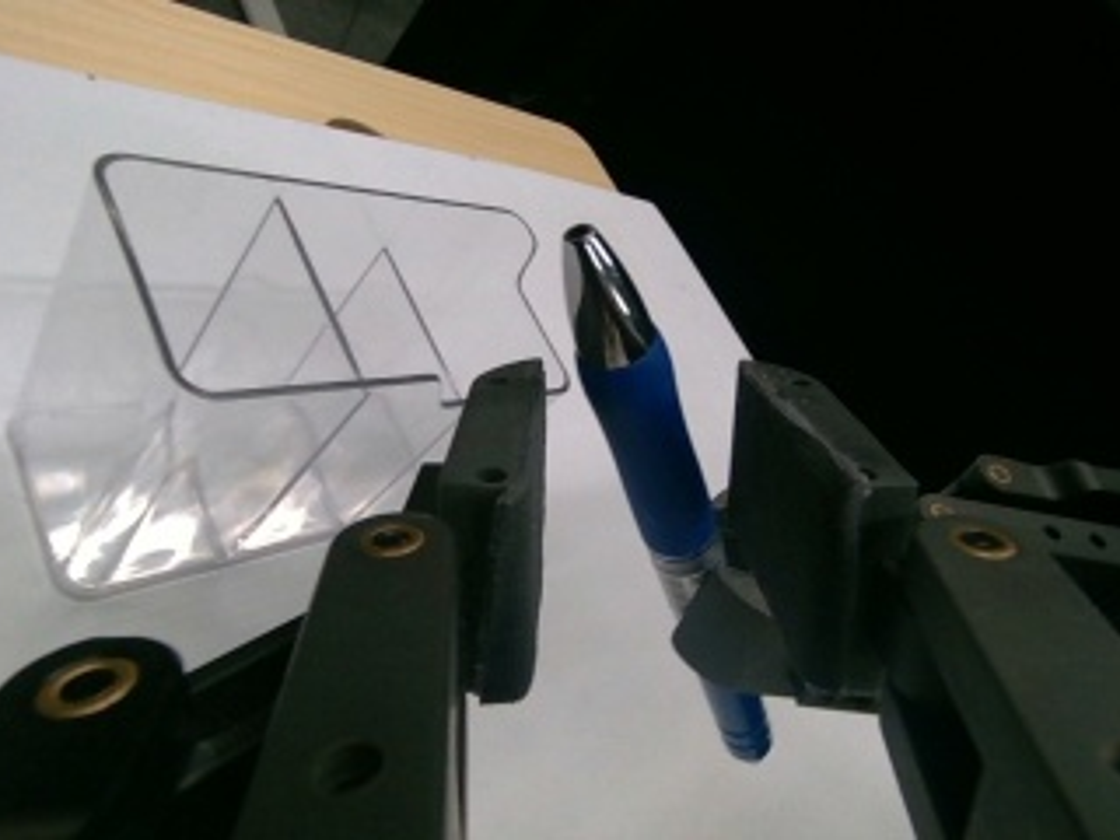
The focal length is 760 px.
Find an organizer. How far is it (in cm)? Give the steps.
Location: (285, 313)
Opposite edges: (24, 395), (524, 275)
Size in pixels = √((524 - 24)² + (395 - 275)²) = 514 px
True size ≈ 14.5 cm
Distance = focal length · true size / size in pixels = 760 · 14.5 / 514 = 21.4 cm
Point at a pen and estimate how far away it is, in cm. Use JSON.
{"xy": [628, 372], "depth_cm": 9.6}
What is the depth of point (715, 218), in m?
1.208
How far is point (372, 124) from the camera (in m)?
0.447
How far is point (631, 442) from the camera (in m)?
0.103
